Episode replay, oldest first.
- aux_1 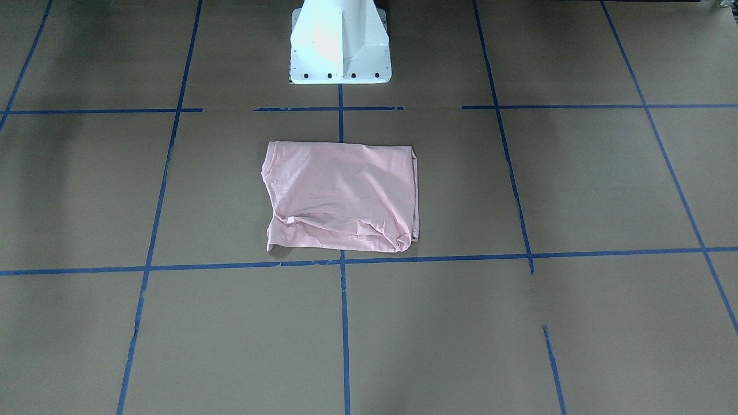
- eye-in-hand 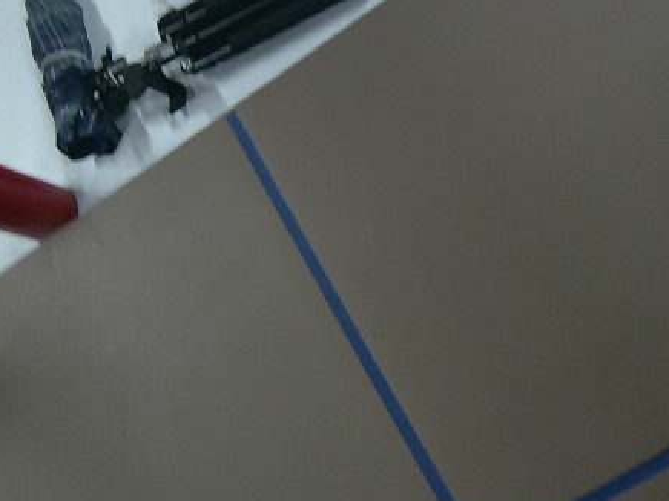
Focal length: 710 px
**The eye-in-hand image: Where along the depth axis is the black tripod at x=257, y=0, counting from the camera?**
It's about 0.595 meters away.

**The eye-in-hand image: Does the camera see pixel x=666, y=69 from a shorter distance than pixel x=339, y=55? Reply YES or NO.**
YES

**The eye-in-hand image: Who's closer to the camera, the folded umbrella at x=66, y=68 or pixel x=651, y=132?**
Pixel x=651, y=132 is nearer.

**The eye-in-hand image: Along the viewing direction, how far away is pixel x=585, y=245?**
Roughly 0.471 meters.

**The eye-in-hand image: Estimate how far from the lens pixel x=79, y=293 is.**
0.619 meters from the camera.

